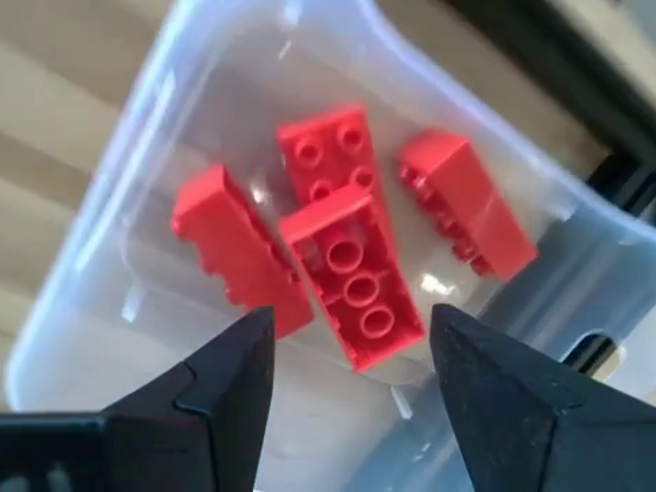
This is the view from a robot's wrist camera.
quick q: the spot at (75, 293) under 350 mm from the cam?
Yes
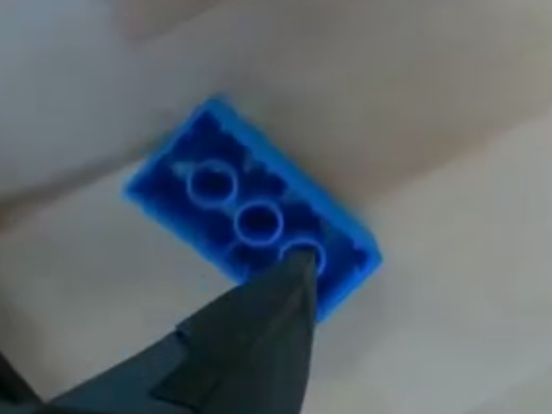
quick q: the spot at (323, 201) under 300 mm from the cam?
Yes
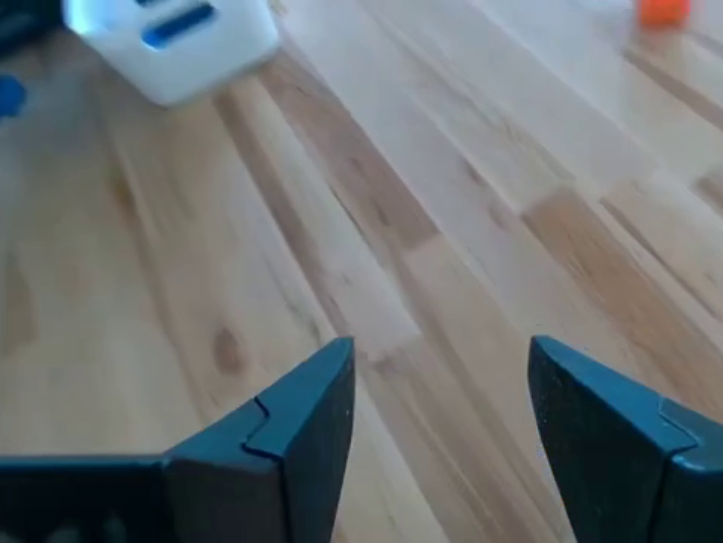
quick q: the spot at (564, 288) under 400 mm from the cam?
Yes
